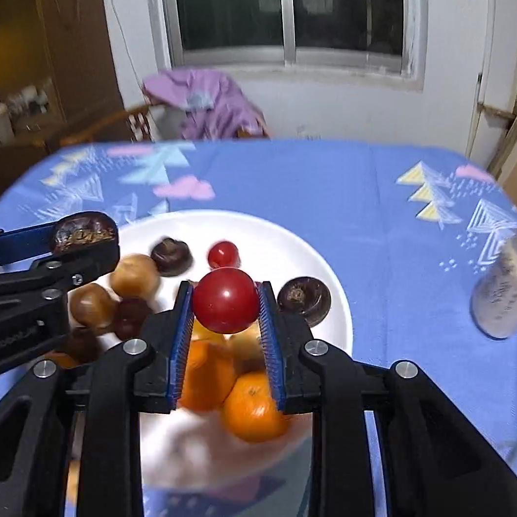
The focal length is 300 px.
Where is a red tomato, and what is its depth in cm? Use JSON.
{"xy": [226, 303], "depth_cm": 11.1}
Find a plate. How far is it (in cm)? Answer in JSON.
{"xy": [188, 451], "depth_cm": 15.3}
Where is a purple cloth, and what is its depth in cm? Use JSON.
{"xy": [212, 100], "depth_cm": 96.2}
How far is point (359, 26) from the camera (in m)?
1.033
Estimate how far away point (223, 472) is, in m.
0.129
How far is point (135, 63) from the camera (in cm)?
124.3
